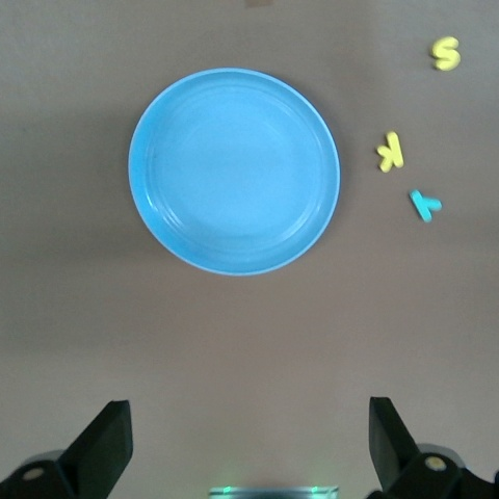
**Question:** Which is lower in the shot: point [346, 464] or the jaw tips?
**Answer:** Point [346, 464].

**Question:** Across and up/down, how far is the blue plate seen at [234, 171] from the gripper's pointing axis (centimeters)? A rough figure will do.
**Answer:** Left 3 centimeters, up 12 centimeters.

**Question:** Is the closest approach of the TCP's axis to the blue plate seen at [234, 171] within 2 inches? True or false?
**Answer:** False.

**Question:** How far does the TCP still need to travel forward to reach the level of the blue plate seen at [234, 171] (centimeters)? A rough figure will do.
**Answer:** 24 centimeters.

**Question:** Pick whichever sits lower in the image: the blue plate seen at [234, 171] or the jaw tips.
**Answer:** The jaw tips.

